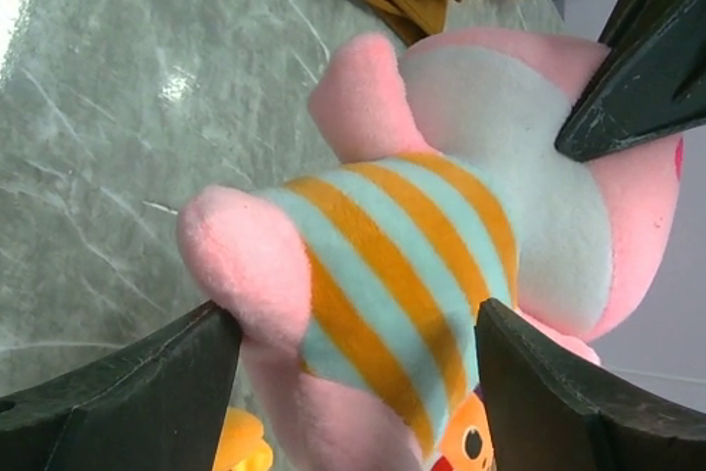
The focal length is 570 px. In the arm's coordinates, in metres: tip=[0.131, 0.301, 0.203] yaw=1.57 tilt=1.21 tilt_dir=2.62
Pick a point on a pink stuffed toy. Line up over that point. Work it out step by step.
Pink stuffed toy: pixel (353, 270)
Going straight down, the gripper lands at: (355, 308)
Error right in the image ~ -0.011 m
Error up in the image ~ 0.010 m
Image right, in the arm's axes = (cos(yaw), sin(yaw)) = (cos(1.57), sin(1.57)) = (0.001, 1.000)
Image up, in the arm's axes = (-sin(yaw), cos(yaw)) = (-1.000, 0.001)
Move = error right * image right + error up * image up = -0.011 * (0.001, 1.000) + 0.010 * (-1.000, 0.001) = (-0.010, -0.011) m
Target = tip + move = (0.131, 0.301) + (-0.010, -0.011) = (0.121, 0.290) m
Distance to move = sqrt((-0.010)**2 + (-0.011)**2) = 0.015 m
Lined up to begin with (within 0.02 m)? 0.015 < 0.02, so yes
